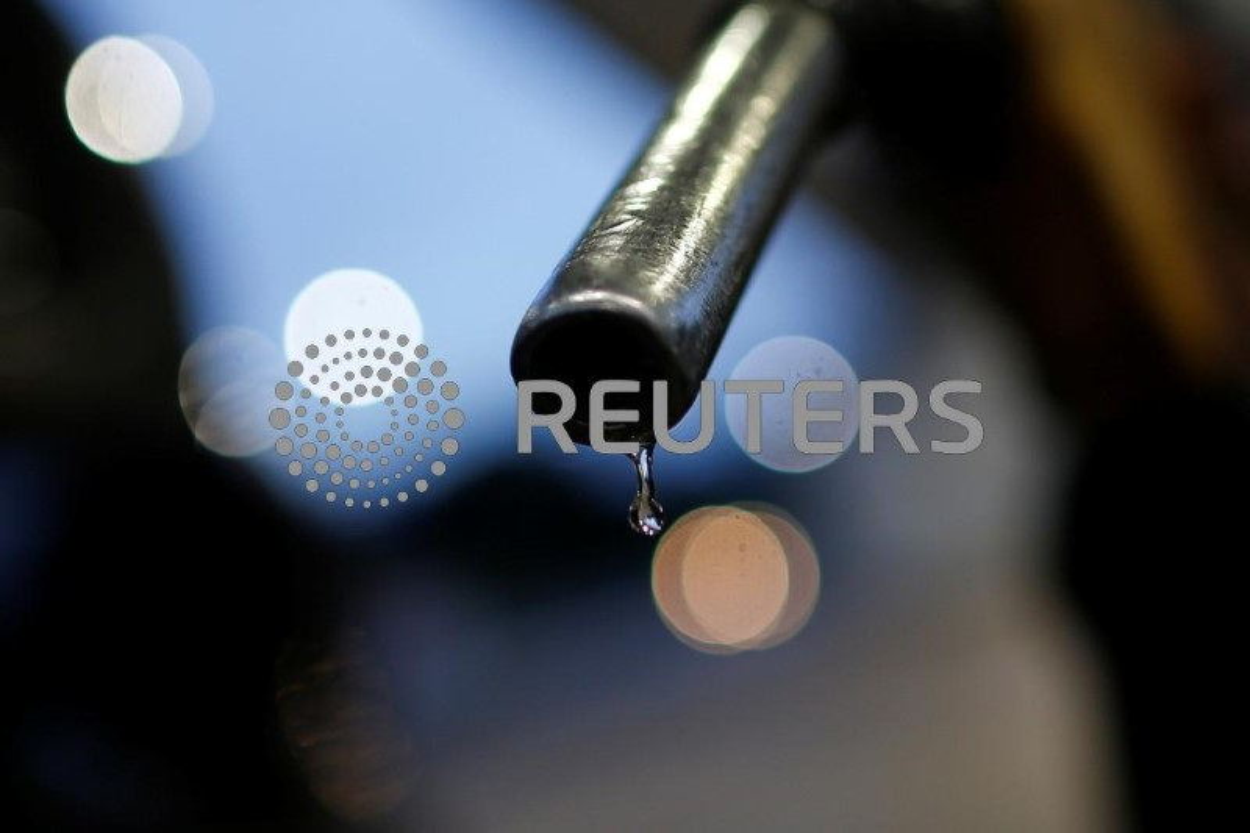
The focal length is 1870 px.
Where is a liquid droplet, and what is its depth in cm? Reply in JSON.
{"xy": [646, 494], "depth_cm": 22.1}
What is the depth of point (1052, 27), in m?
0.313
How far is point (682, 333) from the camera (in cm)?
18.7
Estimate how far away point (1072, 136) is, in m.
0.327
